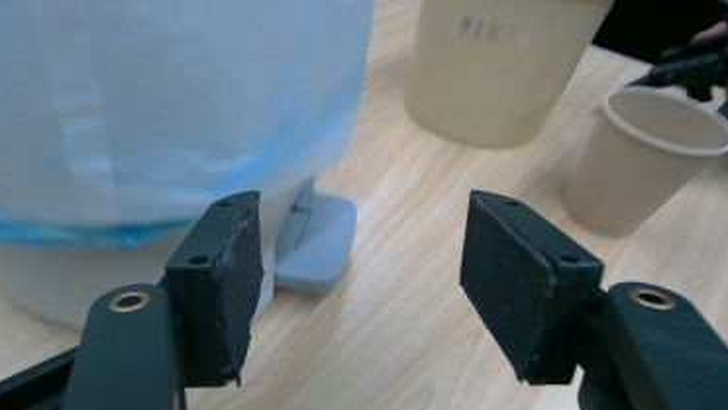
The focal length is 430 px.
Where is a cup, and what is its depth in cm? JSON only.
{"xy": [670, 148], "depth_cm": 24.7}
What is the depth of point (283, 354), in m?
0.229
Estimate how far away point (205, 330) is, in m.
0.081
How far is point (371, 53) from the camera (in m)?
0.486
